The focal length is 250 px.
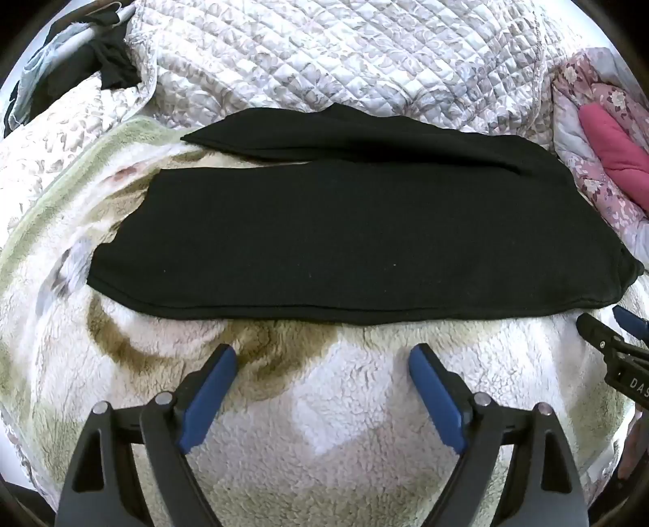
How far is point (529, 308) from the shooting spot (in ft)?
0.38

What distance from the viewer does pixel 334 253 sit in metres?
0.14

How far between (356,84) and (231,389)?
0.44 metres

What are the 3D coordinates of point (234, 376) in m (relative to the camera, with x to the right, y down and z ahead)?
(-0.040, 0.045, 0.104)

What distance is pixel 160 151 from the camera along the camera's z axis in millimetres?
261

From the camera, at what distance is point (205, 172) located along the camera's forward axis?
0.21m

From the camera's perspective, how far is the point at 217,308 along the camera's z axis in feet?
0.42

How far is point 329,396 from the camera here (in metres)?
0.10

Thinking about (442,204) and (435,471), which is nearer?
(435,471)

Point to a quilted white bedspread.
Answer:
(345, 53)

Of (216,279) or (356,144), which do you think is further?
(356,144)

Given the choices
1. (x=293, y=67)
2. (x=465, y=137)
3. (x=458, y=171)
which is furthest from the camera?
(x=293, y=67)

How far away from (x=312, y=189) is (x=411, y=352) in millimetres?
146

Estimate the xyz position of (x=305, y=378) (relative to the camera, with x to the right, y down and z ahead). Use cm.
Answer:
(-0.7, 4.5, 10.6)

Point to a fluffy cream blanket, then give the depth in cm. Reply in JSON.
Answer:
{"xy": [325, 426], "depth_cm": 9.2}

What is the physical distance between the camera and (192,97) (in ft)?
1.02

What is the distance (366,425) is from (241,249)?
122 millimetres

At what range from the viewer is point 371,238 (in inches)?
5.95

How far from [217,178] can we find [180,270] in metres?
0.11
